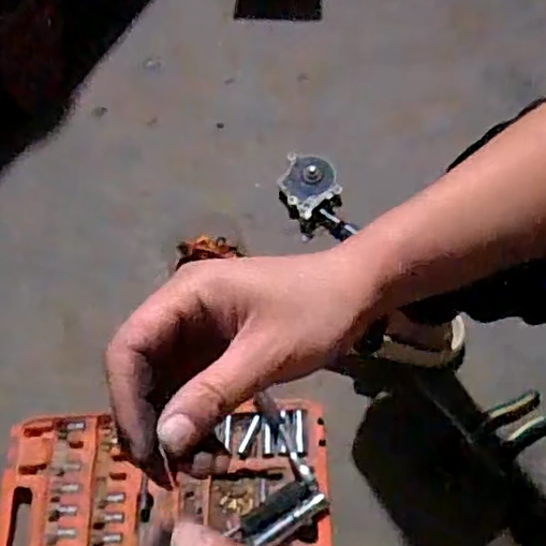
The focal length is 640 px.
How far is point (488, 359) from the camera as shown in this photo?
33.70 inches

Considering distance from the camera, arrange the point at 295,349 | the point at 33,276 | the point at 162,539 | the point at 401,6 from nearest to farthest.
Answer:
the point at 162,539 → the point at 295,349 → the point at 33,276 → the point at 401,6

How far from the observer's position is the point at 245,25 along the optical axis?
1083 mm

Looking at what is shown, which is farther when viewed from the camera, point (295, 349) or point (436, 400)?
point (436, 400)

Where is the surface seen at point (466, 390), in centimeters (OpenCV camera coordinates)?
(25.8, 15.6, 85.1)

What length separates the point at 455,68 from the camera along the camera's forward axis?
106.8cm

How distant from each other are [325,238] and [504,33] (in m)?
0.524

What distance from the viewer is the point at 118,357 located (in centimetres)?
26.8

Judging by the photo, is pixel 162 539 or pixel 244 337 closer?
pixel 162 539

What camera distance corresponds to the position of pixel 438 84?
1050 mm

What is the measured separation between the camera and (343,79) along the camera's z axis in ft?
3.439

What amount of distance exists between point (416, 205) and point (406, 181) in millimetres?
666

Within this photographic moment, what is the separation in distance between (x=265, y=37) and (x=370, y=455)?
689 mm

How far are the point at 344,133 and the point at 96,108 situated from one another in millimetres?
385

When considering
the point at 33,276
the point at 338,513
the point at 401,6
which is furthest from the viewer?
the point at 401,6

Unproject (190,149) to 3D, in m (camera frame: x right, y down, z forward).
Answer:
(-0.126, -0.191, 0.992)

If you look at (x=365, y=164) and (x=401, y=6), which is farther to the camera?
(x=401, y=6)

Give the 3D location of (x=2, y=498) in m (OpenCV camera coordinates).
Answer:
(-0.322, 0.268, 0.821)

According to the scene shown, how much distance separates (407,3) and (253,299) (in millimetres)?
1028

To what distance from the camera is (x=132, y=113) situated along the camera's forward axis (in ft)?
3.274

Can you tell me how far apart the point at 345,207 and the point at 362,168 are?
0.233 ft

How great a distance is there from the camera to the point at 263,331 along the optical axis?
27.2 cm

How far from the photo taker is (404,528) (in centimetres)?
80.5
